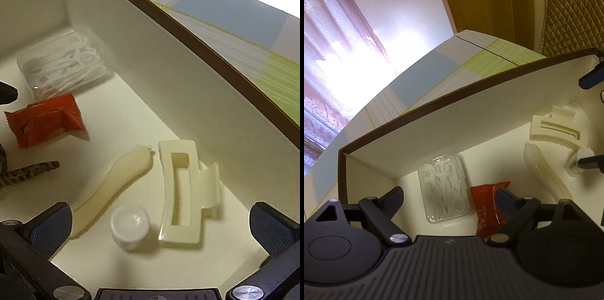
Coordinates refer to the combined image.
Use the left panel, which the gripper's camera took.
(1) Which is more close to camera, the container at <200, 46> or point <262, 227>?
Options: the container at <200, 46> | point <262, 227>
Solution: point <262, 227>
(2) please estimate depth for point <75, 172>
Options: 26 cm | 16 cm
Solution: 26 cm
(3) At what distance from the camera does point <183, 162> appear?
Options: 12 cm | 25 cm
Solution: 25 cm
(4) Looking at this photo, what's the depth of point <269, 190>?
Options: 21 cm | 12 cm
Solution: 21 cm
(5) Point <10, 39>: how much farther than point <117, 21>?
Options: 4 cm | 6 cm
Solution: 6 cm
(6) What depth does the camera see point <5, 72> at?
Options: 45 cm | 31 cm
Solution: 31 cm
